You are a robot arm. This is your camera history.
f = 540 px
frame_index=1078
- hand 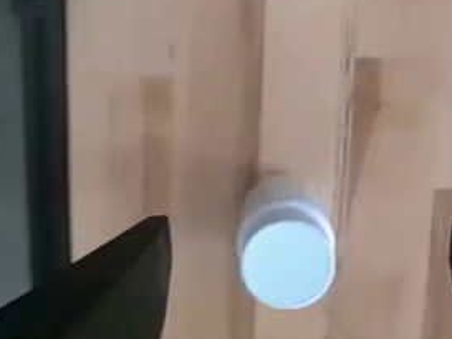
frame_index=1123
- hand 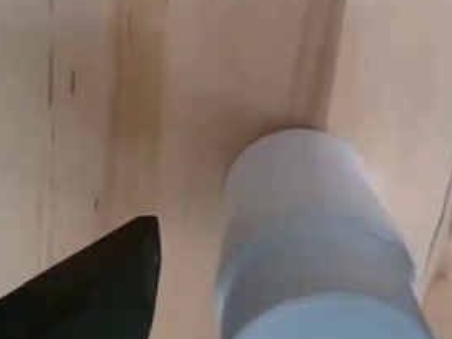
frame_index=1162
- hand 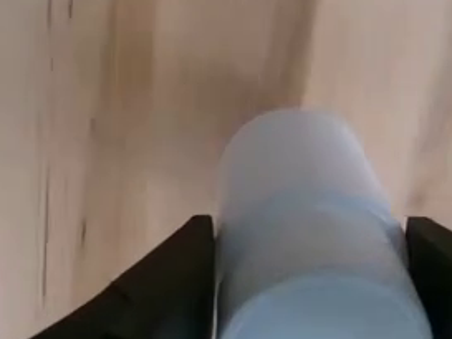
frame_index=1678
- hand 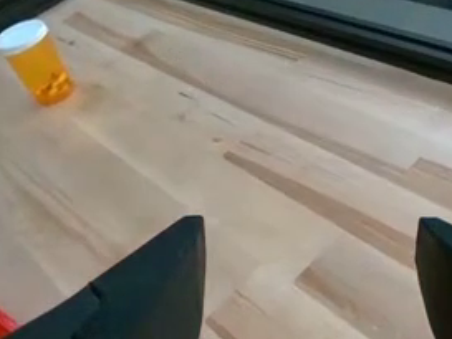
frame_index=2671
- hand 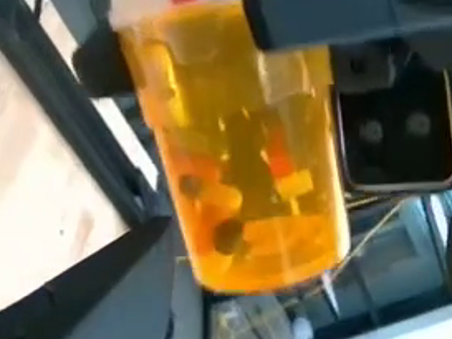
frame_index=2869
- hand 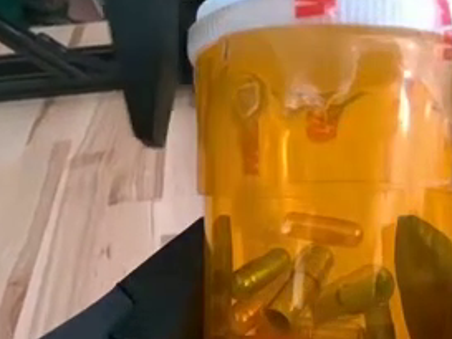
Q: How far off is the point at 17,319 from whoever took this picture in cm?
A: 35.8 centimeters.
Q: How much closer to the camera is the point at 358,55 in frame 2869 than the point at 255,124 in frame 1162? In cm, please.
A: 7.1 centimeters.
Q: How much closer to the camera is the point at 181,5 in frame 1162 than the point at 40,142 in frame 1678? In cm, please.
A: 31.5 centimeters.
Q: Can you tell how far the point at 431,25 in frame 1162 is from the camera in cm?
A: 14.6 centimeters.
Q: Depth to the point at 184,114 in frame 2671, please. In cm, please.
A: 11.4 centimeters.
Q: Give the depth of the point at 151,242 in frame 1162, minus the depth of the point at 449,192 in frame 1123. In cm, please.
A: 3.0 centimeters.
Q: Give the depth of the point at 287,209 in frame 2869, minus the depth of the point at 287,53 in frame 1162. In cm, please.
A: -7.8 centimeters.
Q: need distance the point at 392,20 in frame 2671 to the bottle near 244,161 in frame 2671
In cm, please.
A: 4.3 centimeters.
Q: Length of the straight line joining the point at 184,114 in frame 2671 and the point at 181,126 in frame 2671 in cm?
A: 0.3 centimeters.
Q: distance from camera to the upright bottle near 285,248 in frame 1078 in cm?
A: 20.5 centimeters.
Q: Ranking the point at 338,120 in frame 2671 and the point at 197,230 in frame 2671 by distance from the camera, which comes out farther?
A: The point at 338,120 in frame 2671.
